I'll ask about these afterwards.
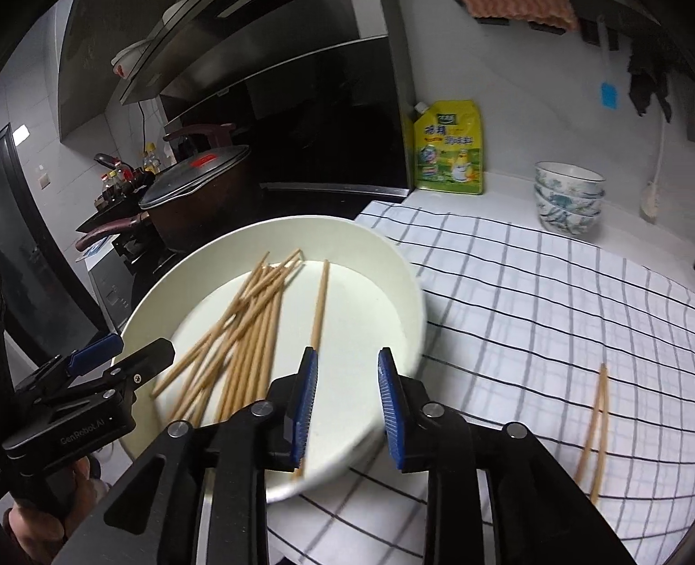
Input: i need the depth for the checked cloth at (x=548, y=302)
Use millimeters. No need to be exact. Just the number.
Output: 244
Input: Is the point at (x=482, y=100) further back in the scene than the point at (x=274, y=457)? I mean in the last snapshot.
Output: Yep
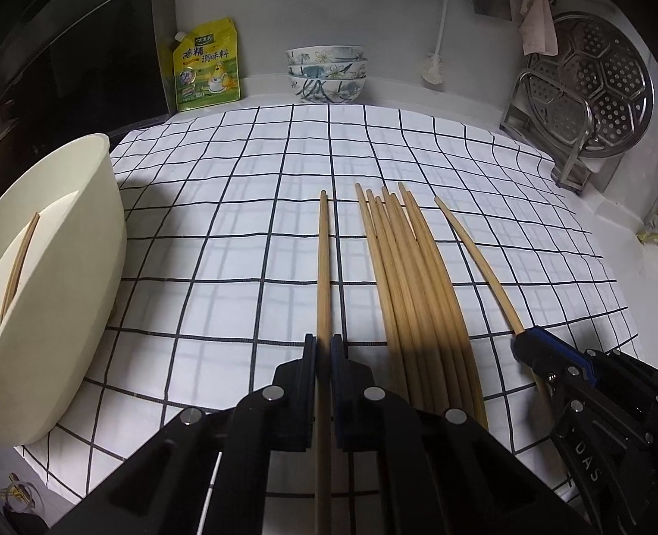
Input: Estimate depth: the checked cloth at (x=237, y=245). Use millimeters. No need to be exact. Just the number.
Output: 171
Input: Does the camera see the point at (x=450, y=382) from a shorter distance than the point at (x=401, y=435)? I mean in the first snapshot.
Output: Nope
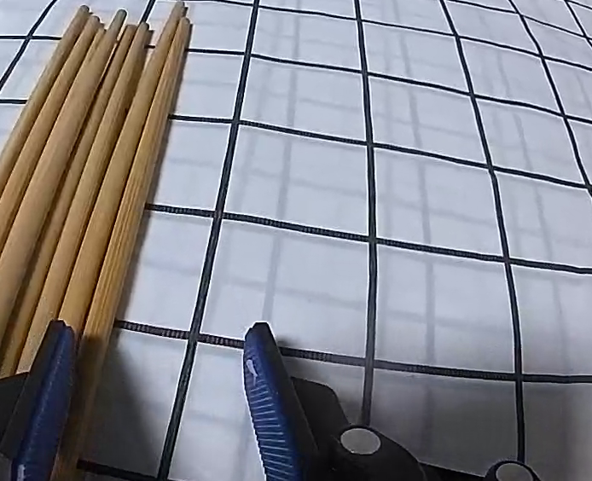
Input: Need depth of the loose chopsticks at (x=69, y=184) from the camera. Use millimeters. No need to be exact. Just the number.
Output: 148
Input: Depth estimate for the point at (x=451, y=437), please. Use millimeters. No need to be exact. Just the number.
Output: 127
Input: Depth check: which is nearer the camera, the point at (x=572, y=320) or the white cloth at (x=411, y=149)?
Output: point at (x=572, y=320)
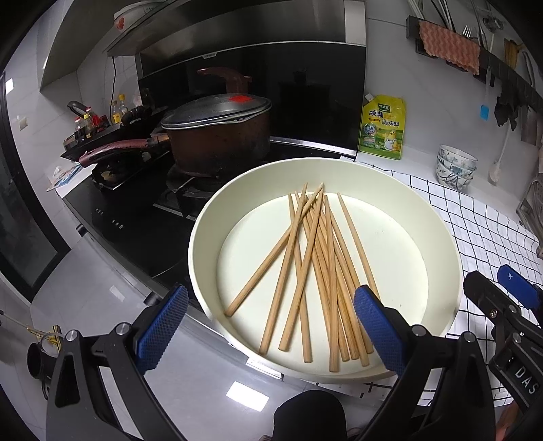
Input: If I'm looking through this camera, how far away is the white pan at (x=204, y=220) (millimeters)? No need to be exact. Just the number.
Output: 211
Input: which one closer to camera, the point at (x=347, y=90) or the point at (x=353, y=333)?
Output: point at (x=353, y=333)
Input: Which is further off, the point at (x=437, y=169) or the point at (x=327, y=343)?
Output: point at (x=437, y=169)
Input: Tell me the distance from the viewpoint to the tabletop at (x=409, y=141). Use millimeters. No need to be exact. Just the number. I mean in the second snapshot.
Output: 290
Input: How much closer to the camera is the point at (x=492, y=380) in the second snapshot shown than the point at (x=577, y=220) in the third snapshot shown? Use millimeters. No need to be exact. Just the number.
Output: 53
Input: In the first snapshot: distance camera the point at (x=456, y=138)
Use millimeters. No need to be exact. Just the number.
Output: 416
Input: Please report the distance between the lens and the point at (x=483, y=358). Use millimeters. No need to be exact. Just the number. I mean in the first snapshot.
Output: 219
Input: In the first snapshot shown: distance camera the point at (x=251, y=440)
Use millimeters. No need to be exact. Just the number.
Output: 62
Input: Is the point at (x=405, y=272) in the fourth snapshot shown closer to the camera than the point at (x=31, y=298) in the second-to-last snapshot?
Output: Nope
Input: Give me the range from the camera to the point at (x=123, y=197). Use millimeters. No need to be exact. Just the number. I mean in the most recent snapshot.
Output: 411
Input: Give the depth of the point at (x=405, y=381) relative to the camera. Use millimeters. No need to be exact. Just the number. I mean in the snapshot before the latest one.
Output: 134
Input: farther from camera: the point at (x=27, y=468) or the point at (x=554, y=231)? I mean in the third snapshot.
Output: point at (x=554, y=231)
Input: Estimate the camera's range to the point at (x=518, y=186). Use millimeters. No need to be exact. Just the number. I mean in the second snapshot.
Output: 262
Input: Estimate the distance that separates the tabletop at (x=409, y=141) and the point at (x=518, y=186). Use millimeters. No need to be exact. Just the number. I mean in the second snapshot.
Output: 154
